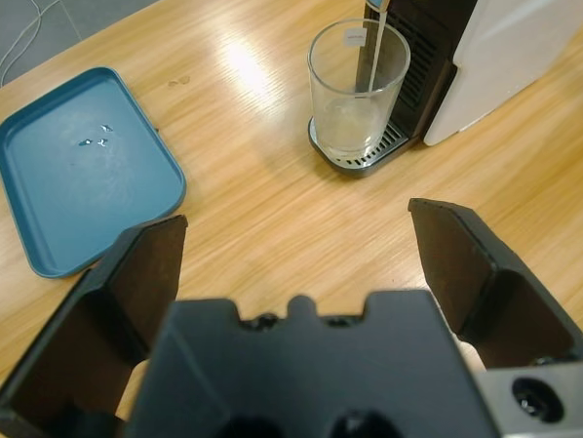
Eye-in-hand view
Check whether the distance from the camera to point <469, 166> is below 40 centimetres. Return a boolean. true
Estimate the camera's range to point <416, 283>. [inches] 9.9 inches
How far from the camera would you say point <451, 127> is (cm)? 28.0 centimetres
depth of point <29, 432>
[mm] 50 millimetres
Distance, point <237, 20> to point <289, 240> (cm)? 31.8 centimetres
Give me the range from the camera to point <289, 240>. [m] 0.277 metres
